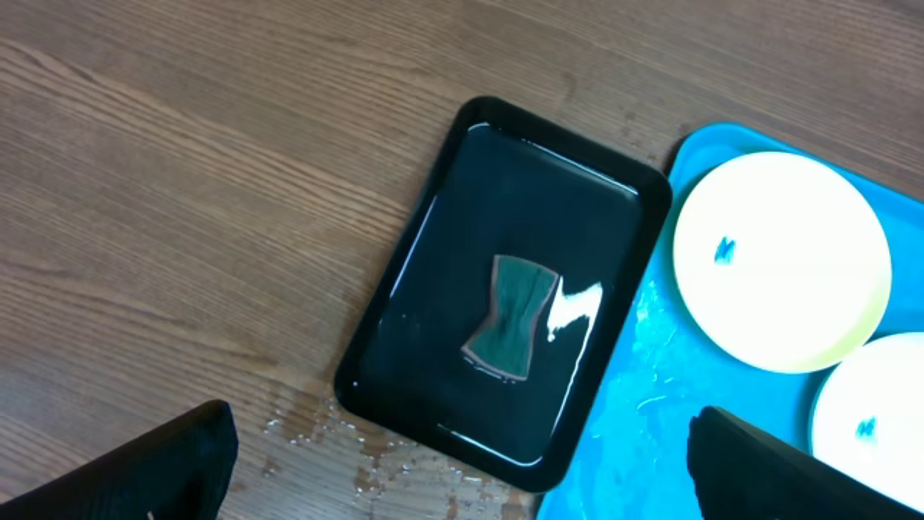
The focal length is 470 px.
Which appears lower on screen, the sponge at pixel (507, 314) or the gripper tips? The gripper tips are lower in the image.
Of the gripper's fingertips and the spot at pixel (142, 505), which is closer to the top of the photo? The gripper's fingertips are nearer the top of the photo than the spot at pixel (142, 505).
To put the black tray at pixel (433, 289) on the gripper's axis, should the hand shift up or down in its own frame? The gripper should go down.
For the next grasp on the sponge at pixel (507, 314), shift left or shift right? I'm going with right.
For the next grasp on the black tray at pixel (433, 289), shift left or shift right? I'm going with left.
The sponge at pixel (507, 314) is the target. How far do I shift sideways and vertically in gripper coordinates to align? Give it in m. Move 0.036 m right and 0.140 m down.
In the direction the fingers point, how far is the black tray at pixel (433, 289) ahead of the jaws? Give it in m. The black tray at pixel (433, 289): 0.272 m.
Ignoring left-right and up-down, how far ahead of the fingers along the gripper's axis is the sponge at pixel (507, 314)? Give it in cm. Around 26.2 cm to go.
